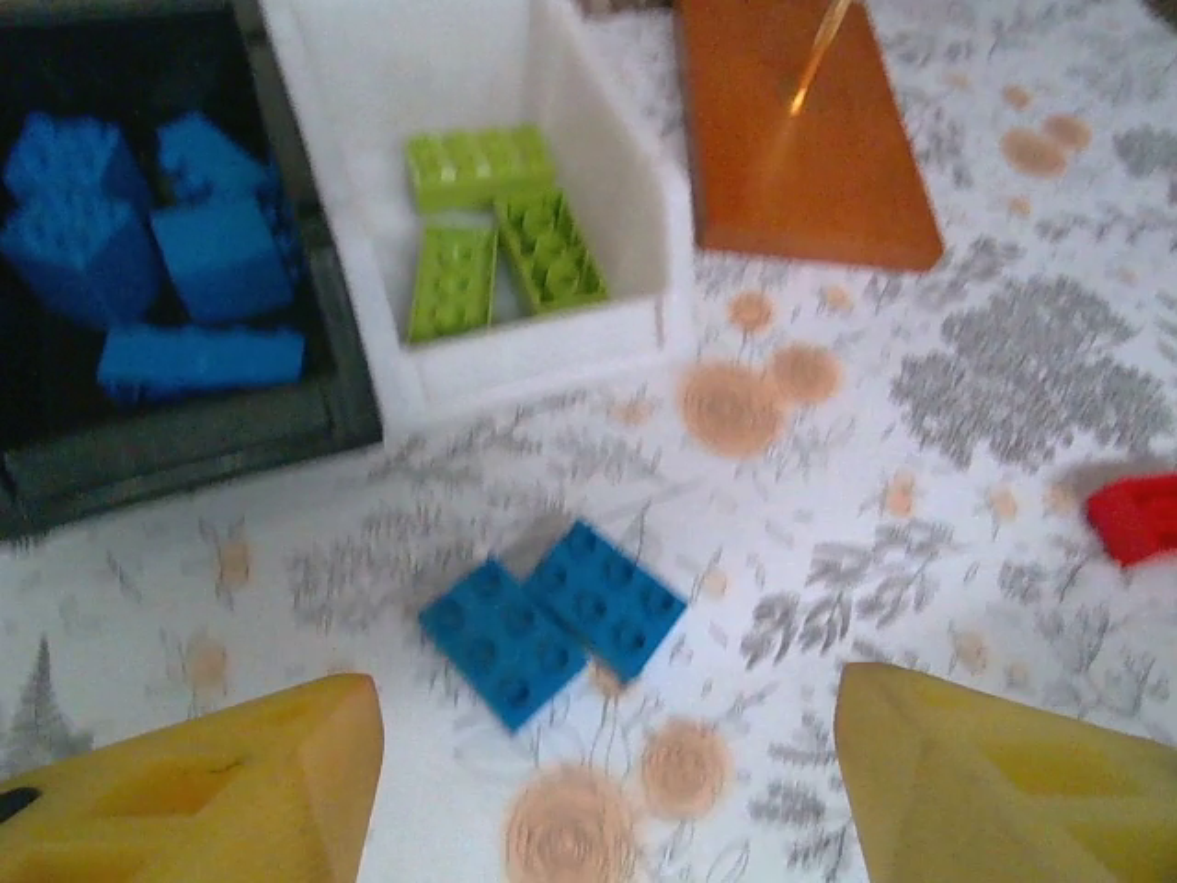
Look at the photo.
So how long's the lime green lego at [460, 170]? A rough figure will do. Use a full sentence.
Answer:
Based on the photo, the length of the lime green lego at [460, 170] is estimated at 6 centimetres.
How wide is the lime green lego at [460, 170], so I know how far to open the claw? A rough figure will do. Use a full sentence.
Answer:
In reality, the lime green lego at [460, 170] is 4 centimetres wide.
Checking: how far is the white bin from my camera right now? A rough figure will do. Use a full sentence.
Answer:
Measured from the camera, the white bin is 31 centimetres away.
